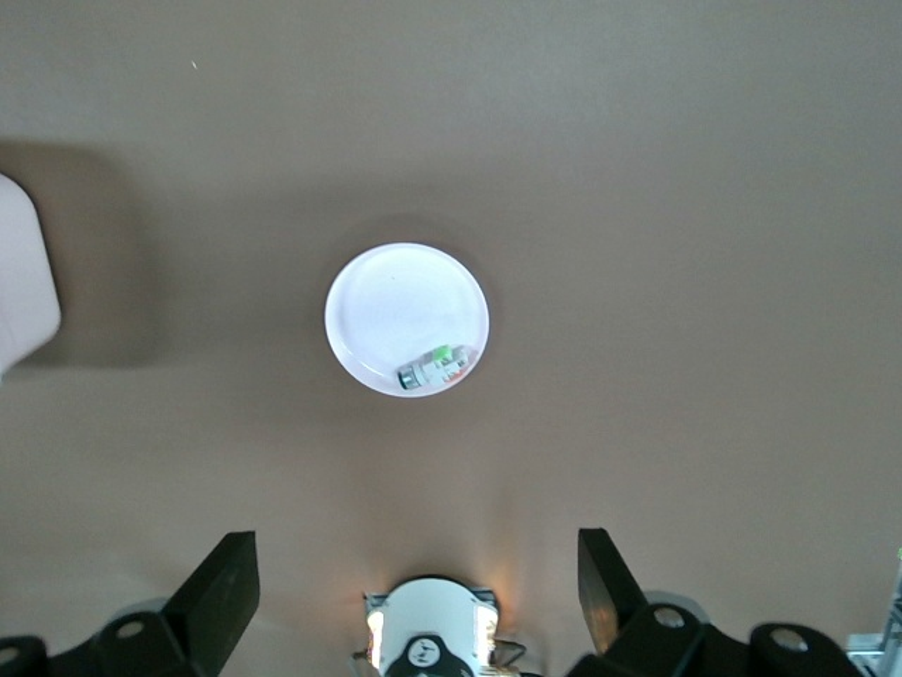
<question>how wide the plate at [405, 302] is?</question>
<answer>I'd say 18.5 centimetres.</answer>
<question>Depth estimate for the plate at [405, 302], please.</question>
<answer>It's roughly 62.3 centimetres from the lens.</answer>
